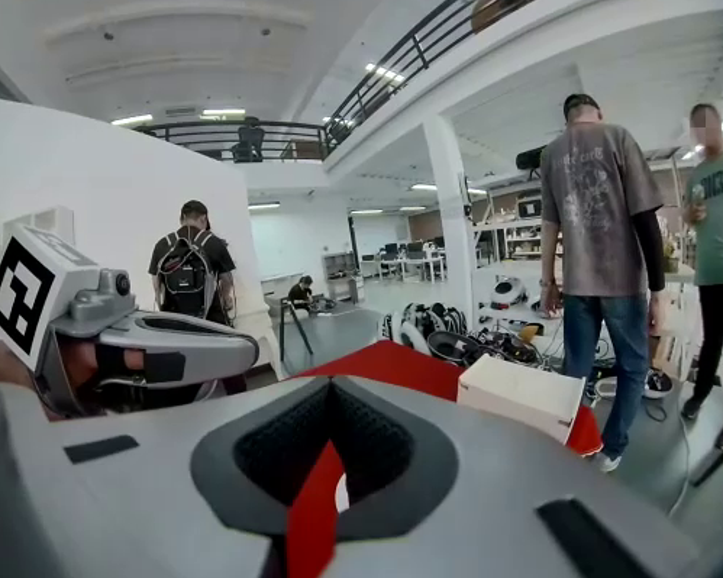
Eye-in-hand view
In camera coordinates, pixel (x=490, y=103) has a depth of 75.9 inches.
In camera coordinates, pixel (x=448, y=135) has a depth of 75.5 inches.
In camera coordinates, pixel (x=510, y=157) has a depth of 144.0 inches.
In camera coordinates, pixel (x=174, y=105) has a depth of 132.8 inches.
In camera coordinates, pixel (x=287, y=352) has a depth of 104.5 inches.
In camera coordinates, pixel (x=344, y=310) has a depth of 168.8 inches.
